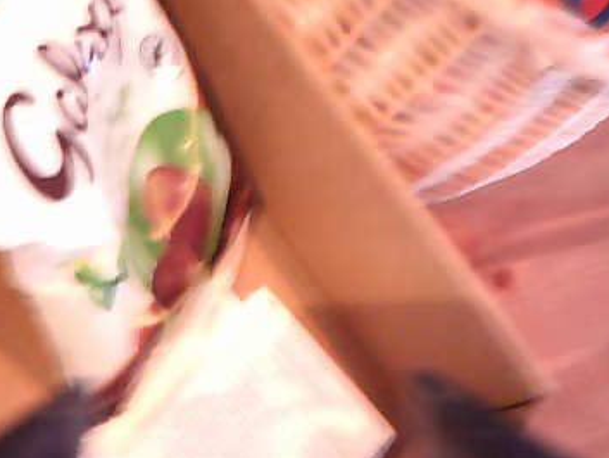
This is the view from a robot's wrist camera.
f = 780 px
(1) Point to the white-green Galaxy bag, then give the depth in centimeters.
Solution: 76,133, 20 centimeters
